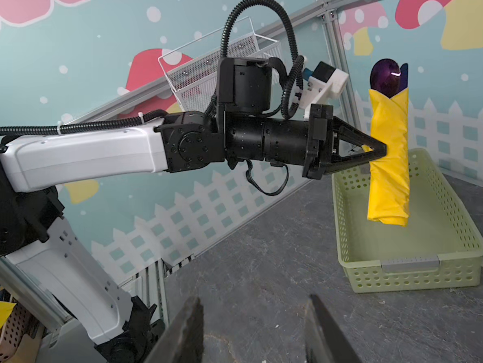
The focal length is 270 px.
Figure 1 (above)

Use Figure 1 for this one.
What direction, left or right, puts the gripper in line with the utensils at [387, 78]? right
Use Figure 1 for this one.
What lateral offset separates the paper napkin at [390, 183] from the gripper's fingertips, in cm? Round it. right by 17 centimetres
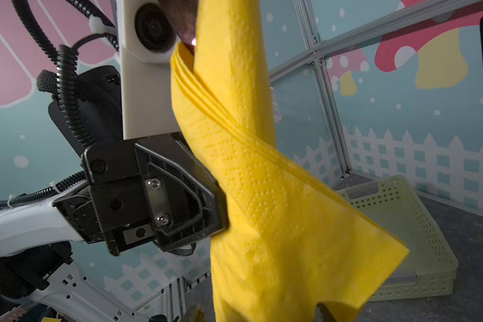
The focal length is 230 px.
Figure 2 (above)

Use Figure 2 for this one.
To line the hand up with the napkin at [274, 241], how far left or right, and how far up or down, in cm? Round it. right by 1 centimetre / up by 4 centimetres
